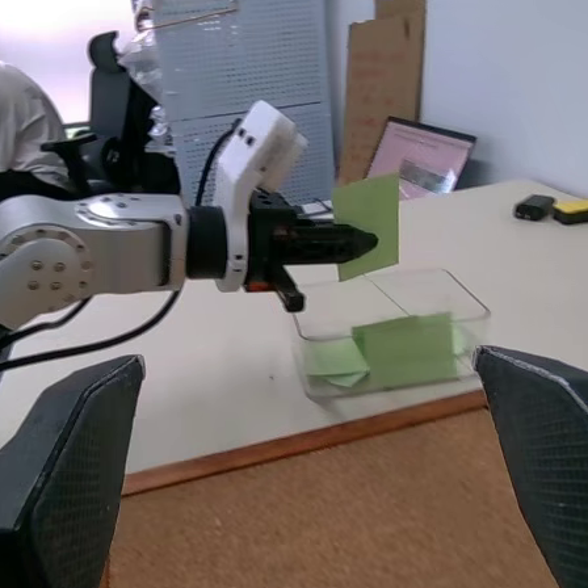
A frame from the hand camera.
> need width of the note at column 408, row 352
Use mm.
I'd put it at 69 mm.
> From this vantage point, how far off is the note at column 408, row 352, in mm?
Around 386 mm.
